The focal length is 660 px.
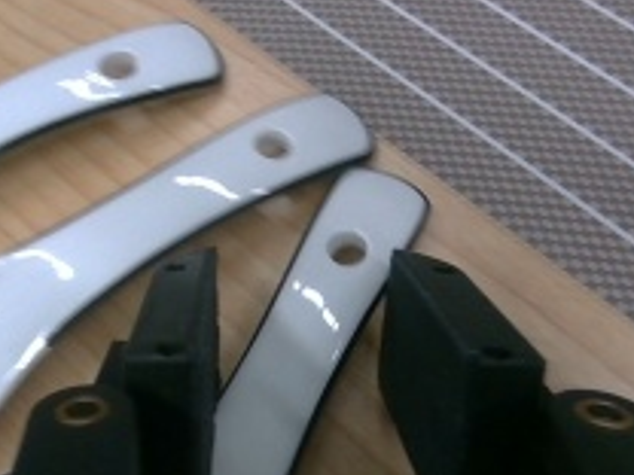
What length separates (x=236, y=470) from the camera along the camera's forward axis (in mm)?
100

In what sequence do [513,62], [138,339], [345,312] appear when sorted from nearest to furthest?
1. [138,339]
2. [345,312]
3. [513,62]

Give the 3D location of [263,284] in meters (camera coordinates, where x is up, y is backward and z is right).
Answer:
(-0.009, -0.119, -0.010)

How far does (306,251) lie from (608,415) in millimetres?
57

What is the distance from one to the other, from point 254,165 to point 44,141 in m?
0.045

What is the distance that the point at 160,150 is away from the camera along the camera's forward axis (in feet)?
0.422

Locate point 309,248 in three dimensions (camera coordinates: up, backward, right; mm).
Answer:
(-2, -115, -2)

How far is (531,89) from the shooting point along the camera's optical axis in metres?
0.136

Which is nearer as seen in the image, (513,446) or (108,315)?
(513,446)

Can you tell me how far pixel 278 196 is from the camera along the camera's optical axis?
12.4 centimetres

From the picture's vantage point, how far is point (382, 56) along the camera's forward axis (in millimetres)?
139

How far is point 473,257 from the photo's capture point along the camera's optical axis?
12.3 cm

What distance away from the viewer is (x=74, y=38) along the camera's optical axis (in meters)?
0.139

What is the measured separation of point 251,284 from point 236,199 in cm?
1.6

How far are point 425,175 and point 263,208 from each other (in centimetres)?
3.1

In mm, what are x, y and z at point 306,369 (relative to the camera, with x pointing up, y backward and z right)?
(-22, -107, -2)

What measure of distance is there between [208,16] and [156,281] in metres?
0.078

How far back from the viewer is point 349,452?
0.355 ft

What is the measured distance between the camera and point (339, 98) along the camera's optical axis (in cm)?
13.5

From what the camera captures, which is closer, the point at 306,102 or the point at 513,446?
the point at 513,446

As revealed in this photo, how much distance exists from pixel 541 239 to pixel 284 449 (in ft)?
0.196

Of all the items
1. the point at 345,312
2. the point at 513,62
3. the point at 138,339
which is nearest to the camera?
the point at 138,339

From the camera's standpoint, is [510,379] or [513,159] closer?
[510,379]
